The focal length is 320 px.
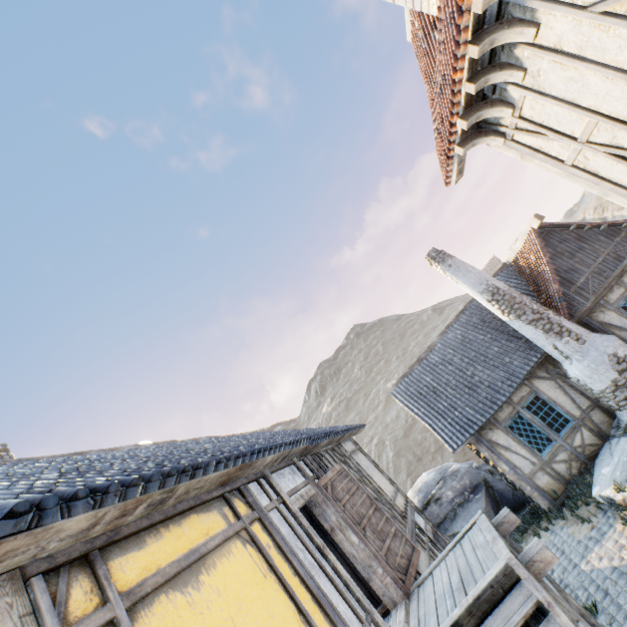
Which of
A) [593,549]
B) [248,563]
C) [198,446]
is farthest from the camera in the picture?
[593,549]

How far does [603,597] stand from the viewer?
6346mm

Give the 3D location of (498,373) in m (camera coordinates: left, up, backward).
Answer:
(-6.51, -2.11, -11.22)

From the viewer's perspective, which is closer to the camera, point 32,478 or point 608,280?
point 32,478

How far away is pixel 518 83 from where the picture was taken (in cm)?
400

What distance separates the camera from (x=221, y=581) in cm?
294

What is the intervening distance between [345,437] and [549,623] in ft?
23.2

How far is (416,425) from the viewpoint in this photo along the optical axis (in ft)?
161

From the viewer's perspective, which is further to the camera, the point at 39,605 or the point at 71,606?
the point at 71,606

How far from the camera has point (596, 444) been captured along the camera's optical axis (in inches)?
387

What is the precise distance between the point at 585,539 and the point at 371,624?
23.9 ft

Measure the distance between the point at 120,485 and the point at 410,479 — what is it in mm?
42926

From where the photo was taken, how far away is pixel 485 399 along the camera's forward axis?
428 inches

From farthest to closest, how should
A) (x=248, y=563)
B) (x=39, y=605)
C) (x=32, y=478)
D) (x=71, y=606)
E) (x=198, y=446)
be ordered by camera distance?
(x=198, y=446), (x=248, y=563), (x=32, y=478), (x=71, y=606), (x=39, y=605)

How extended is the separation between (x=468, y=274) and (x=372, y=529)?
8.77 metres

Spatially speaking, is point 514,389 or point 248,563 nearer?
point 248,563

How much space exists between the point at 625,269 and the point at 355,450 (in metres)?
10.6

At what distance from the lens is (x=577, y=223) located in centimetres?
1079

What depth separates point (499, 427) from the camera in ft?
35.0

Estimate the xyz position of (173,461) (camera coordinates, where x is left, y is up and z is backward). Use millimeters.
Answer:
(1415, -1498, -3231)

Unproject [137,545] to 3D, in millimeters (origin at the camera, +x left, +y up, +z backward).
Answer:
(1450, -1910, -2617)

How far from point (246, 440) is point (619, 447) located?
32.8 ft

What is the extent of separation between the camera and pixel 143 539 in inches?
106
